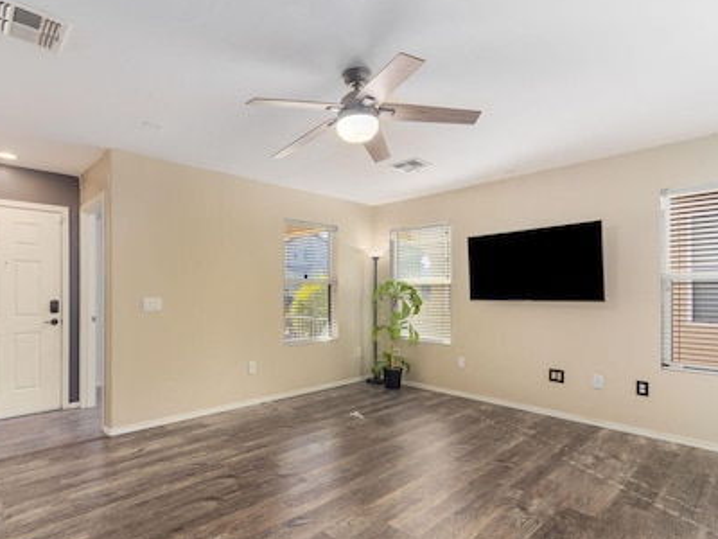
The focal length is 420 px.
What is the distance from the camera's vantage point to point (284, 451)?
312cm

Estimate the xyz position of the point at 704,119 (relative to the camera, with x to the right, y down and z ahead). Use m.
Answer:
(2.37, -1.05, 3.46)

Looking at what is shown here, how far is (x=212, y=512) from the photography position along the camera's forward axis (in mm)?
2192

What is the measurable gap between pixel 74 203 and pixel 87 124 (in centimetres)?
159

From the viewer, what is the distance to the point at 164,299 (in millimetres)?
3645

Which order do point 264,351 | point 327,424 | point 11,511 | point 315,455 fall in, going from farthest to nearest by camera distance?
point 264,351, point 327,424, point 315,455, point 11,511

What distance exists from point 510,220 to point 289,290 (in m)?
2.52

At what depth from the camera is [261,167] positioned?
13.4 ft

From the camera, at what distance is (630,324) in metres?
4.10

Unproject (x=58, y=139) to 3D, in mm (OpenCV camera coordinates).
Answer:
(-2445, -1050, 3054)

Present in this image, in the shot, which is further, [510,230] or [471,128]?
[510,230]

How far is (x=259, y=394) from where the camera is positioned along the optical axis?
4438 mm

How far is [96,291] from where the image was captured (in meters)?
4.10

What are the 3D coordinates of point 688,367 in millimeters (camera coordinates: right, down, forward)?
(2585, 809, 3858)

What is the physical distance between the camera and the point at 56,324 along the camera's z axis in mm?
3821

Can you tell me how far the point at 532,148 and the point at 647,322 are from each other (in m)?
1.78

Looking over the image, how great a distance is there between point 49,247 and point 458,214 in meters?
4.48

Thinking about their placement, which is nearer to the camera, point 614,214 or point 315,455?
point 315,455

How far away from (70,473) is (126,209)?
6.97 ft

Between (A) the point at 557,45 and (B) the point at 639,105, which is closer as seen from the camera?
(A) the point at 557,45

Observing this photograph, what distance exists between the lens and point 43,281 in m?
3.77

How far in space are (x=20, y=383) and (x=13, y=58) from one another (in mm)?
3148

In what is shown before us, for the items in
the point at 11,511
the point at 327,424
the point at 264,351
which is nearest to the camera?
the point at 11,511
